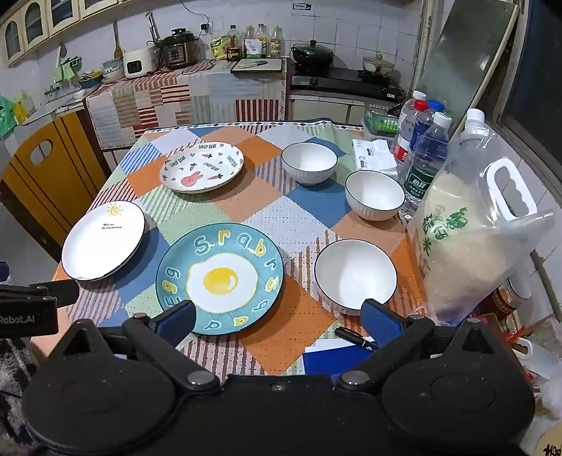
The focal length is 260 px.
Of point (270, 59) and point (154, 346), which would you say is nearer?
point (154, 346)

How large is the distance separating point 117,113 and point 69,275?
1.469m

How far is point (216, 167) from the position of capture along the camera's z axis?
1.953 feet

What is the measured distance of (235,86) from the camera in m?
1.257

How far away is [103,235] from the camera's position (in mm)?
463

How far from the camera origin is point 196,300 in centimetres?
38.1

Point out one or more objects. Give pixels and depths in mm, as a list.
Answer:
- tissue box (374, 156): 545 mm
- white sun plate (104, 242): 453 mm
- pink rabbit plate (202, 167): 598 mm
- rice bag (467, 242): 279 mm
- pen (357, 339): 335 mm
- blue fried-egg plate (220, 277): 406 mm

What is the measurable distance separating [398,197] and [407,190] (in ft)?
0.079

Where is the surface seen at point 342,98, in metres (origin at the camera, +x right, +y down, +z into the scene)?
(0.376, -0.843, 1.312)

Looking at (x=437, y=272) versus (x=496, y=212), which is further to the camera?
(x=437, y=272)

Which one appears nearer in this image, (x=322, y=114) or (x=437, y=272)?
(x=437, y=272)

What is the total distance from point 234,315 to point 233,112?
1364 millimetres

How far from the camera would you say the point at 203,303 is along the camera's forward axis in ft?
1.238

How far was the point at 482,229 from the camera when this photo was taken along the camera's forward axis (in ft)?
0.873

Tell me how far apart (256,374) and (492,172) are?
16.84 inches

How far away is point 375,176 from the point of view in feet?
1.637

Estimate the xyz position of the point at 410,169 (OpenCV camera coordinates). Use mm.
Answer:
(251, -140, 432)

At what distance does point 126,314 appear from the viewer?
367 millimetres
